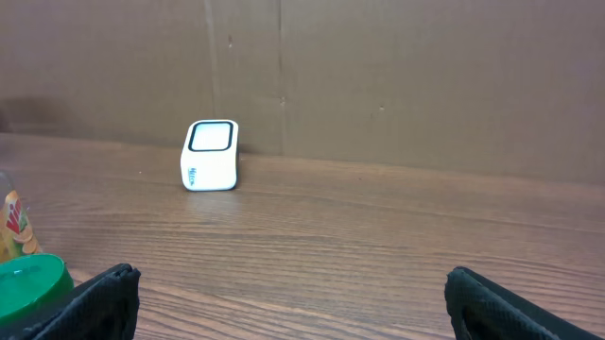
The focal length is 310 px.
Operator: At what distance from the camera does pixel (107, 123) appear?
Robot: 73.4 cm
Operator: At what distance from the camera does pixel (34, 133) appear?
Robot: 80.2 cm
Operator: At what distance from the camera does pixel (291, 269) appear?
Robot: 35.4 cm
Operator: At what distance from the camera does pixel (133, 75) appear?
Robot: 66.1 cm
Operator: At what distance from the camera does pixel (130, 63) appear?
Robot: 65.2 cm
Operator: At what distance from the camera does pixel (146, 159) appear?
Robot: 64.1 cm
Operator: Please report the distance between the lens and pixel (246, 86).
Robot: 61.1 cm
